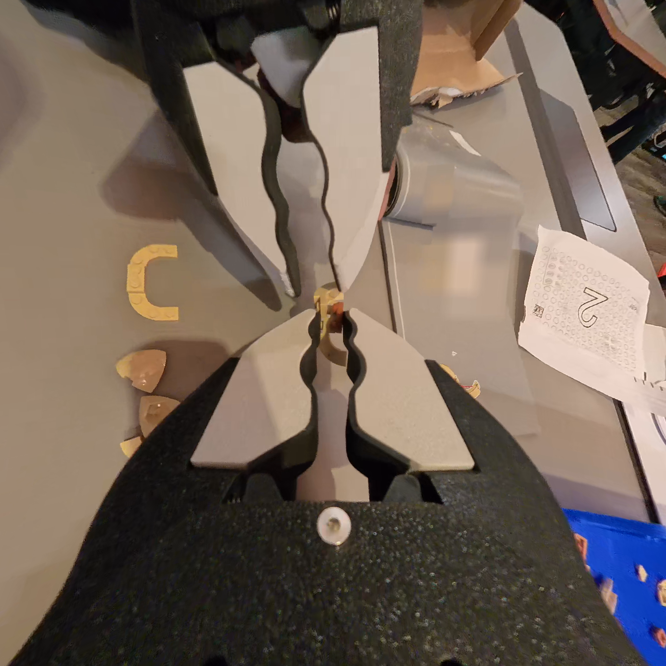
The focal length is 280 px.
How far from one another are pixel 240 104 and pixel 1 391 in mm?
161

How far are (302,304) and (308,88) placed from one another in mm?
116

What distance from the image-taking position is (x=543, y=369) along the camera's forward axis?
0.847ft

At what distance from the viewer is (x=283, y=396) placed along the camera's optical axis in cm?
8.0

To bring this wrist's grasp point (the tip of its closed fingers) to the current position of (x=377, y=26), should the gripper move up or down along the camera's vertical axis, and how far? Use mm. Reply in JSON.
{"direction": "up", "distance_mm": 88}

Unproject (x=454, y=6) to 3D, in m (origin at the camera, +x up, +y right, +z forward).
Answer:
(0.461, 0.172, 0.395)

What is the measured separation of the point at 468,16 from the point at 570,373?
0.502 meters

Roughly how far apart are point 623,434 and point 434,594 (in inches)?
13.91

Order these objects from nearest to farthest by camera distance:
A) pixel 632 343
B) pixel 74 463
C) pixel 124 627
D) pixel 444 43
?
1. pixel 124 627
2. pixel 74 463
3. pixel 632 343
4. pixel 444 43

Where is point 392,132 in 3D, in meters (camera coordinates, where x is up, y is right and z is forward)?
(0.073, 0.022, 0.101)

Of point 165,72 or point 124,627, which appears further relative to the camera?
point 165,72

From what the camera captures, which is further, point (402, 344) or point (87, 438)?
point (87, 438)

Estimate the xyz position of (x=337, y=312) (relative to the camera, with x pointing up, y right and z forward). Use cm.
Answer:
(1.0, 0.2, 13.5)

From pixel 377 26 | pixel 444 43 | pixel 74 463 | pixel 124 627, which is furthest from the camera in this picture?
pixel 444 43

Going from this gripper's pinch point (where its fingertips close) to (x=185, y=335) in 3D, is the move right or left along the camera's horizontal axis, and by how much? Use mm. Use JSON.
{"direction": "left", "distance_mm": 84}

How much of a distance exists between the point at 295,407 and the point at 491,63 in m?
0.591

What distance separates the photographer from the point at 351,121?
100 millimetres

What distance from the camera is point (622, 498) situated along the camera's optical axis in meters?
0.243

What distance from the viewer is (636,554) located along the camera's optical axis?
0.726 ft

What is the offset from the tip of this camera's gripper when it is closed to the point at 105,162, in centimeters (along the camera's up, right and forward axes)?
(9.6, -14.0, 2.9)

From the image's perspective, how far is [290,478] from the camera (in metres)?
0.075

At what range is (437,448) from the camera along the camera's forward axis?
0.067 metres

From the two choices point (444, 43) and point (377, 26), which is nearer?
point (377, 26)

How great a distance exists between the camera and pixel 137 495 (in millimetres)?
57

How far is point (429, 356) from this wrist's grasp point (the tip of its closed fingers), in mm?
106

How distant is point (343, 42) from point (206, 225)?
130 millimetres

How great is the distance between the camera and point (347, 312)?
123 millimetres
